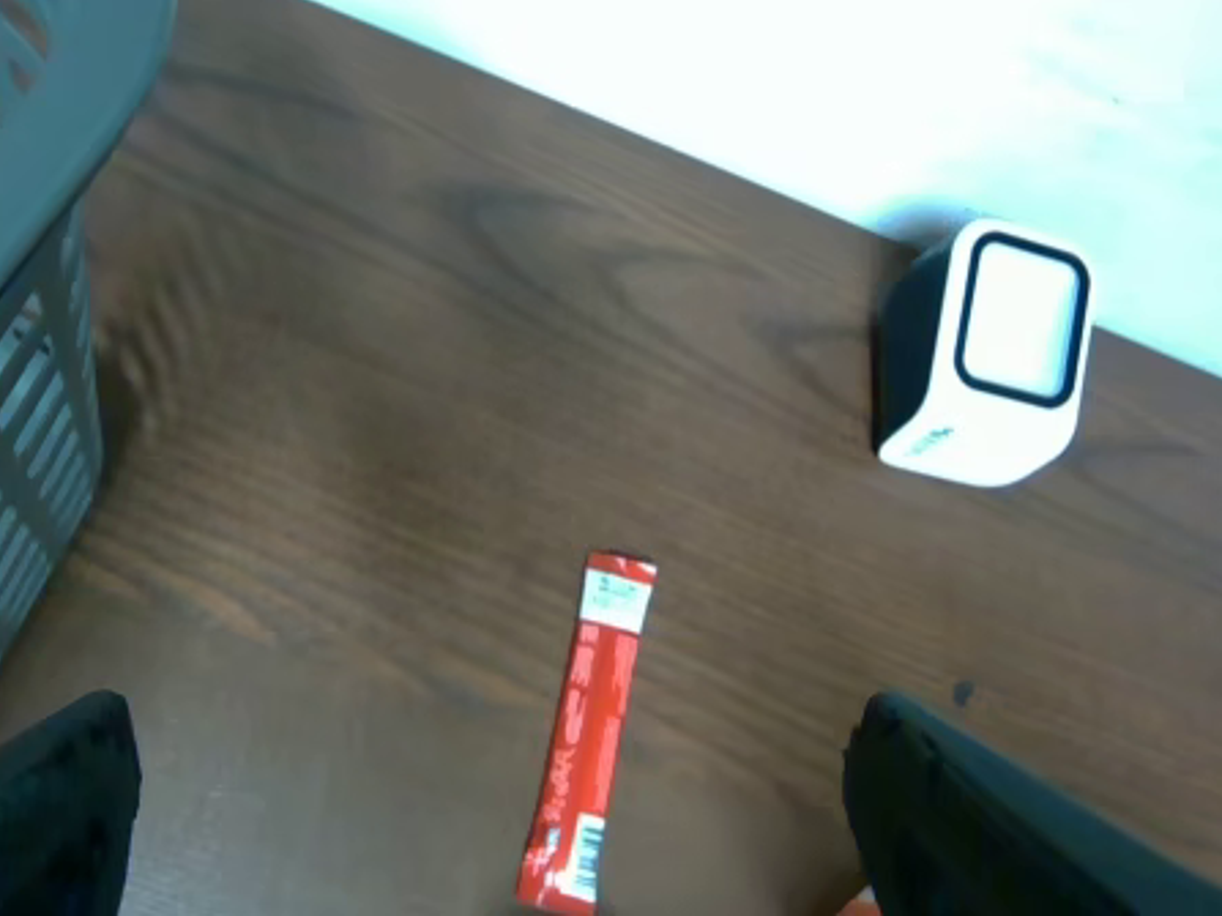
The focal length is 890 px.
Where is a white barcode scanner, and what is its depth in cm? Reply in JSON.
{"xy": [985, 315], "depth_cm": 45.4}
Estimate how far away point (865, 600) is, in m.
0.465
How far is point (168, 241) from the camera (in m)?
0.444
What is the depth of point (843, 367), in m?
0.515
